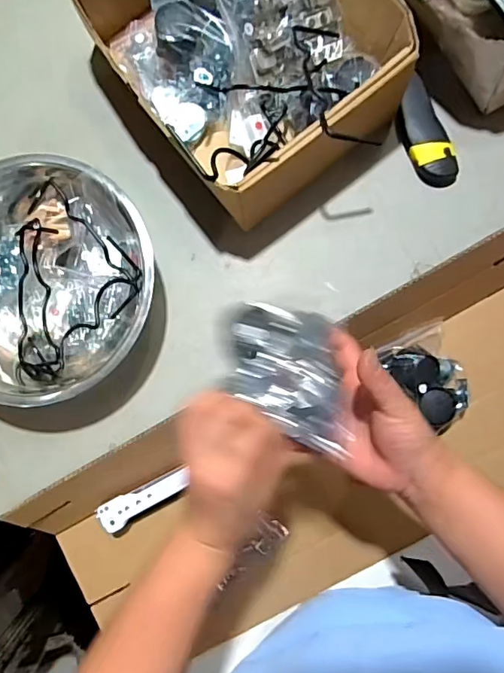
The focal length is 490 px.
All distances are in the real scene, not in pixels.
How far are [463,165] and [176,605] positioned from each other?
20.23 inches

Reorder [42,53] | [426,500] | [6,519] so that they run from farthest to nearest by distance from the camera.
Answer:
[42,53], [6,519], [426,500]

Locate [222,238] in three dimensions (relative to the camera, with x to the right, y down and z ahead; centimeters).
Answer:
(-3.6, -10.8, 55.6)

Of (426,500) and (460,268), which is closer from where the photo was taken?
(426,500)

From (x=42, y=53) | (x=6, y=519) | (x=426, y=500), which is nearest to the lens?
(x=426, y=500)

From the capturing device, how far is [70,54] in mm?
592

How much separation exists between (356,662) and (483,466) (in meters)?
0.390

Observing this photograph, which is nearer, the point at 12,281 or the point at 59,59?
the point at 12,281

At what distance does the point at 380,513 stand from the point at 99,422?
0.347 m

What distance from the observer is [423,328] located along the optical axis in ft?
1.960

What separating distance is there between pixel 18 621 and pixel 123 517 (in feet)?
2.164

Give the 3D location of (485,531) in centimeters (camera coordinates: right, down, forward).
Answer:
(16.9, 14.3, 36.7)

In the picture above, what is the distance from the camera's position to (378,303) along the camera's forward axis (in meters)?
0.542

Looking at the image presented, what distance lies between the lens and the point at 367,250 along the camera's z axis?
55.3cm

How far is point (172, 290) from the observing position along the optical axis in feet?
1.815

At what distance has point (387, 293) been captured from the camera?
541 millimetres

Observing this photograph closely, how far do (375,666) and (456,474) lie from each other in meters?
0.155

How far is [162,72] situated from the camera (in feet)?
1.837

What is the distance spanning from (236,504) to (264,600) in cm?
32.8

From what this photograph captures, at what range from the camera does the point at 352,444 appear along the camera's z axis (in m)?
0.414

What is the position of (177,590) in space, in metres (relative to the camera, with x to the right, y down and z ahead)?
(-0.057, 0.193, 0.358)

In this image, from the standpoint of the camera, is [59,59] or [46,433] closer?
[46,433]

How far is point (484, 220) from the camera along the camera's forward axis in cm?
54.9
